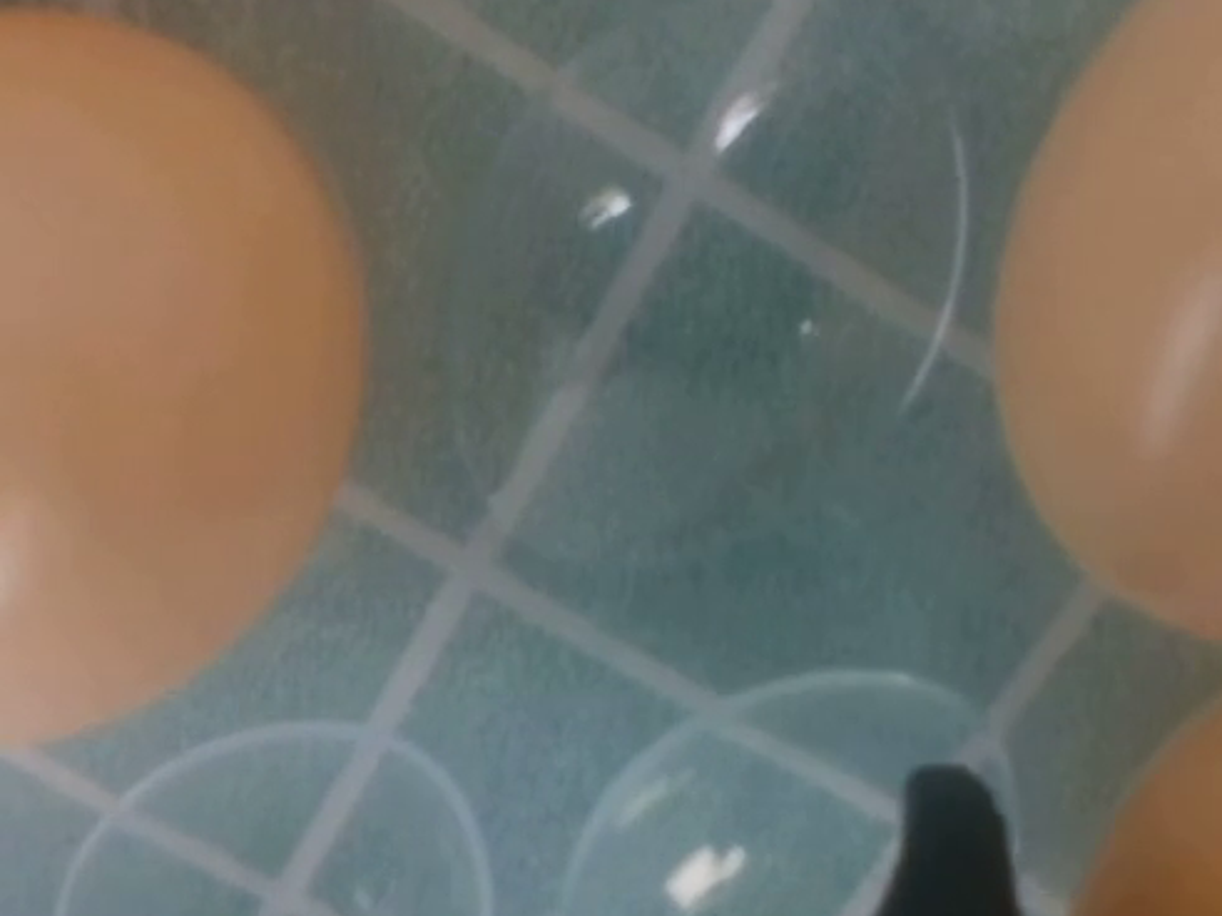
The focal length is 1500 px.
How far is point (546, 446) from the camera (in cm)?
13.1
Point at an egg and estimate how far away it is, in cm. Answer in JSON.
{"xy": [180, 270], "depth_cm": 9.5}
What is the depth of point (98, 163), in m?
0.09
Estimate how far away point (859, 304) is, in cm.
12.5
